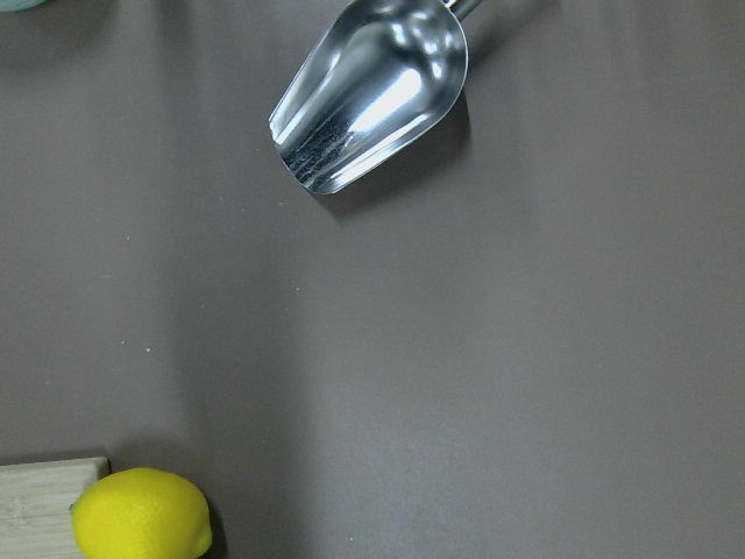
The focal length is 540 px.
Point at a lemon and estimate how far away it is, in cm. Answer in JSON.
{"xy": [143, 512], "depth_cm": 33.6}
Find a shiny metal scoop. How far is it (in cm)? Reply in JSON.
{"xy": [381, 78], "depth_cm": 36.1}
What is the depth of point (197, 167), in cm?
39.6
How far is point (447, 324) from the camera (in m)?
0.382
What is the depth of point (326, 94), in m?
0.361
